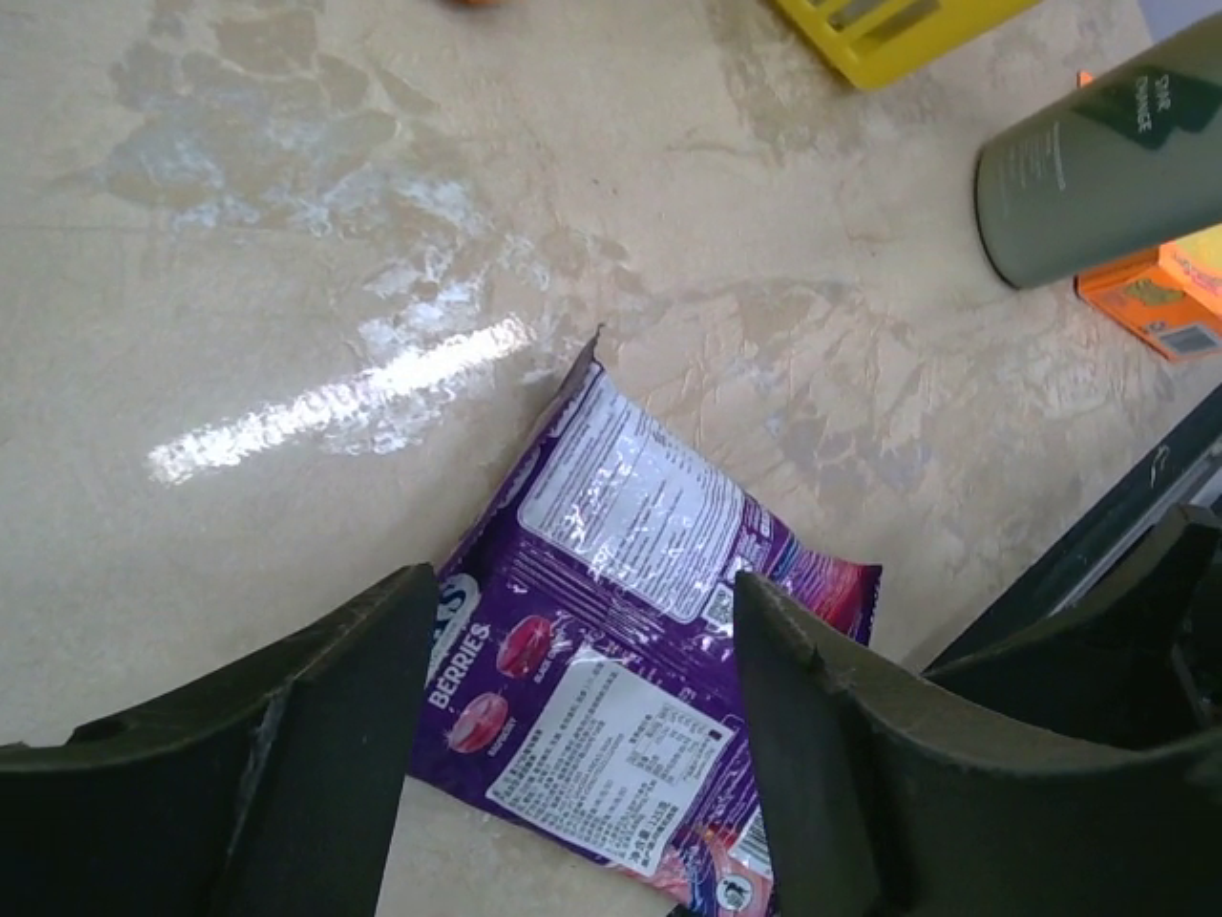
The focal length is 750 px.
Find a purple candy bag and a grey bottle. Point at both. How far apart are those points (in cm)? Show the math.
Purple candy bag: pixel (583, 711), depth ≈ 20.8 cm
Grey bottle: pixel (1104, 176), depth ≈ 31.6 cm
Difference across the image ≈ 29.0 cm
Depth difference = 31.6 − 20.8 = 10.8 cm
Straight-line distance = √(difference across the image² + depth difference²) = √(29.0² + 10.8²) = 30.9 cm
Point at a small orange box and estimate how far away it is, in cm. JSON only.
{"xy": [1159, 291], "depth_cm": 38.8}
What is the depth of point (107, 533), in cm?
18.1
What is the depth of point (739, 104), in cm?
30.3
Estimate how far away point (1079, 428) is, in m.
0.391
